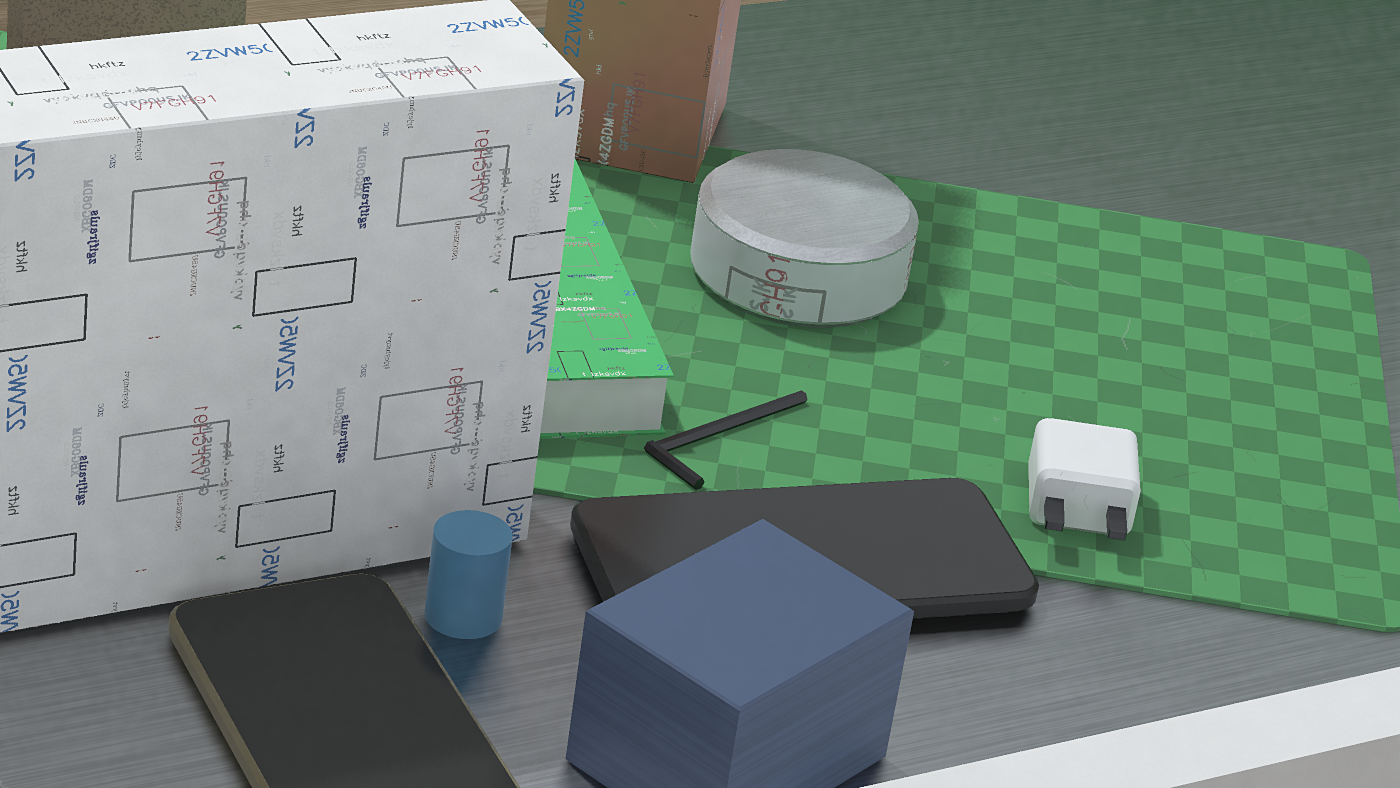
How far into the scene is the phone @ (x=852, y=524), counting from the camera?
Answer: The camera is 4.1 ft from the phone @ (x=852, y=524).
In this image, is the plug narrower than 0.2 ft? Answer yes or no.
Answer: Yes.
